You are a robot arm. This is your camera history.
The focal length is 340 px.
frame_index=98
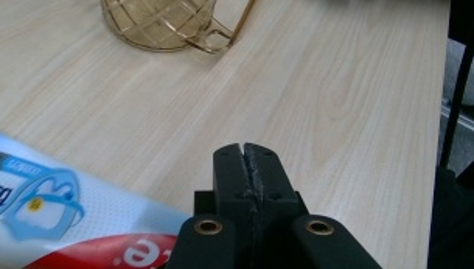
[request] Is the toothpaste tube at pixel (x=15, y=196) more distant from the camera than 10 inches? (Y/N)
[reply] N
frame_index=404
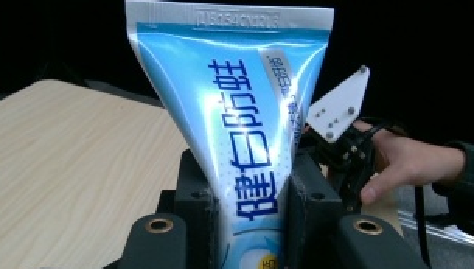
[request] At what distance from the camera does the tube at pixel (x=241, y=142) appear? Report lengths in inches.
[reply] 3.4
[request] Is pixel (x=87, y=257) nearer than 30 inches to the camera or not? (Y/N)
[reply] Y
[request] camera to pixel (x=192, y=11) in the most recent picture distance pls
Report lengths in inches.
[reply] 3.7
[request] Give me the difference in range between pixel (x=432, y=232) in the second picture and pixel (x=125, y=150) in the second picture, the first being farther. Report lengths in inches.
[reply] 41.7
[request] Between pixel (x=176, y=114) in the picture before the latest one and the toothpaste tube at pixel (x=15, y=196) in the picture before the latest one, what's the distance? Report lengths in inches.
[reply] 3.6
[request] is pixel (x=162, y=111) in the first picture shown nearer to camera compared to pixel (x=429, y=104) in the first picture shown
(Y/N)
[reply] Y
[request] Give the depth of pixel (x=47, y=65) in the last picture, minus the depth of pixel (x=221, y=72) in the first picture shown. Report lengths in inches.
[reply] 47.0
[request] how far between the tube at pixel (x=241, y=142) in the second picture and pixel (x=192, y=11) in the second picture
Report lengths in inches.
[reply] 1.5
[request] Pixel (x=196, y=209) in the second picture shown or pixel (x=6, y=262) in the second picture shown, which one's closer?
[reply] pixel (x=196, y=209) in the second picture shown
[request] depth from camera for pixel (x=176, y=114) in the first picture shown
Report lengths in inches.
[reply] 7.4
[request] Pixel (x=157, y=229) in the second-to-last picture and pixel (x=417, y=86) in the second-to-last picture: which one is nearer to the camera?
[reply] pixel (x=157, y=229) in the second-to-last picture
